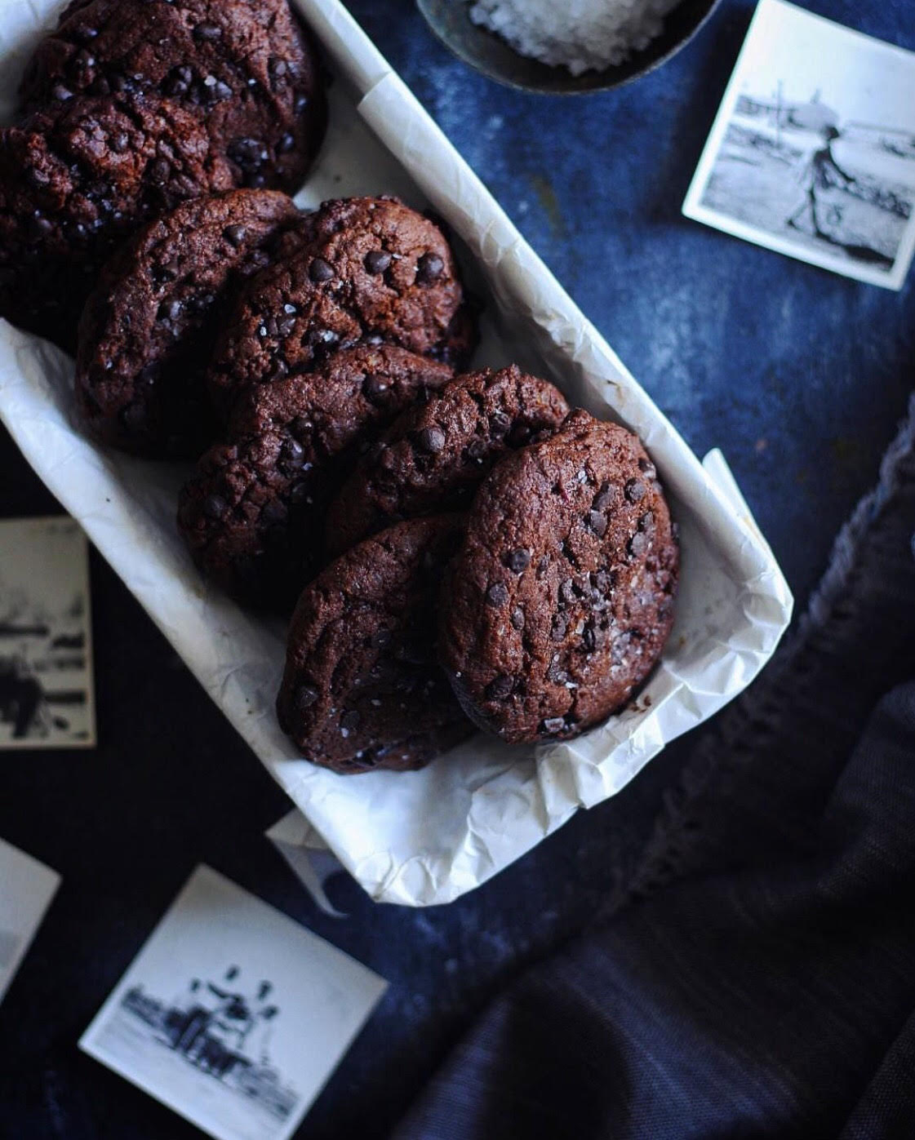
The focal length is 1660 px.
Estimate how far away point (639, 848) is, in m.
0.529
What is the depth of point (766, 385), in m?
0.515
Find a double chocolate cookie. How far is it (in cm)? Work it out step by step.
Pixel: (559, 583)
Edge pixels: (513, 741), (607, 424)
Size in pixels = sqrt((607 - 513)^2 + (741 - 424)^2) = 331 px
Actual size ≈ 8.3 cm
Depth = focal length * actual size / size in pixels = 1660 * 8.3 / 331 = 41.6 cm
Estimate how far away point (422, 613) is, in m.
0.420
